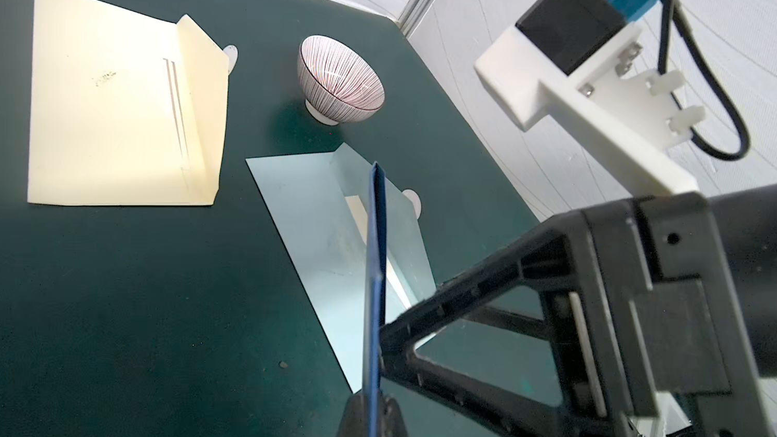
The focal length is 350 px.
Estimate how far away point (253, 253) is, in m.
0.283
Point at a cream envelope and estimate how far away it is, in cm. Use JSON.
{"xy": [128, 76], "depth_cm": 30.5}
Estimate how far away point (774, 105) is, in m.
0.450
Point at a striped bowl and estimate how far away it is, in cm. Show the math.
Pixel: (340, 82)
Opposite edges: (327, 36), (352, 122)
Size in pixels = sqrt((352 - 327)^2 + (122 - 36)^2) = 90 px
Real size: about 11.1 cm
Depth = focal length * real size / size in pixels = 350 * 11.1 / 90 = 43.2 cm
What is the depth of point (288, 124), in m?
0.390
